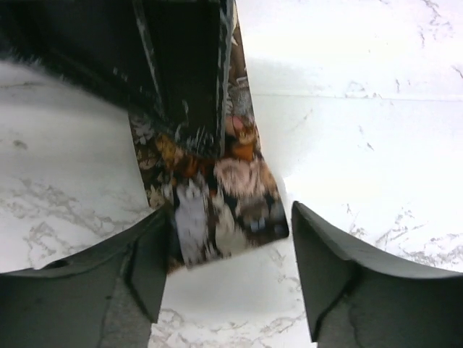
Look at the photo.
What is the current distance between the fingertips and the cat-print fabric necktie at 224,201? 3 cm.
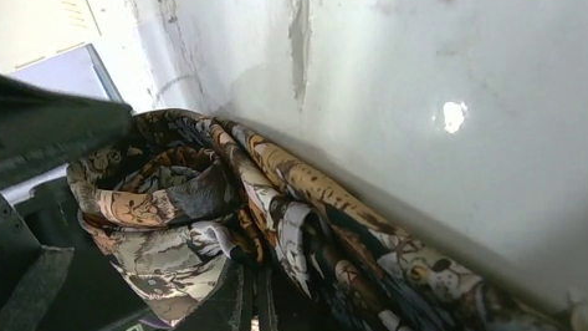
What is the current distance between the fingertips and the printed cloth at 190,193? 3 cm.
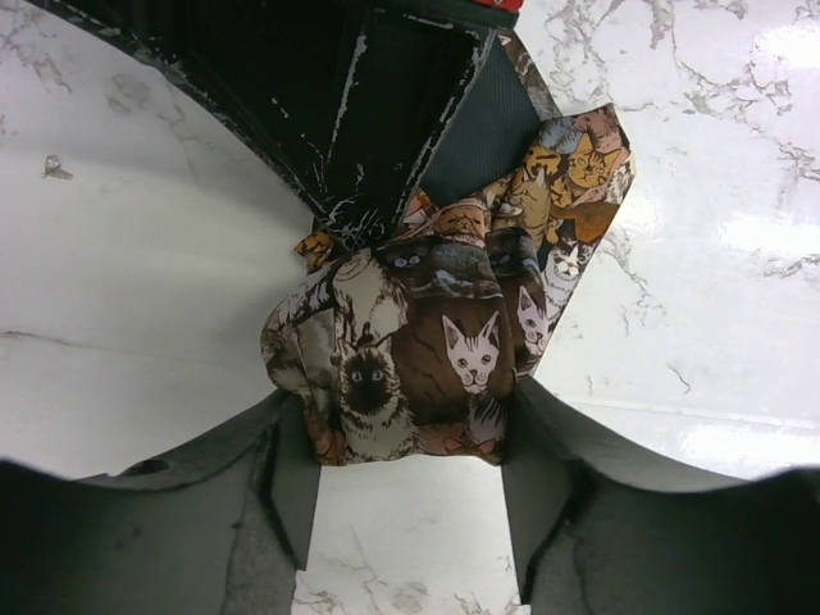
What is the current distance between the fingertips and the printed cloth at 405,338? 3 cm.
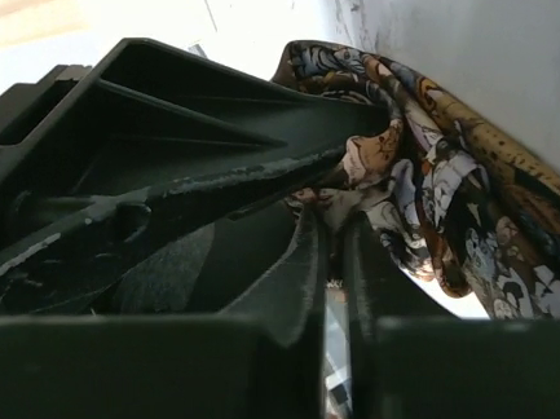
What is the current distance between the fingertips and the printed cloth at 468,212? 5 cm.
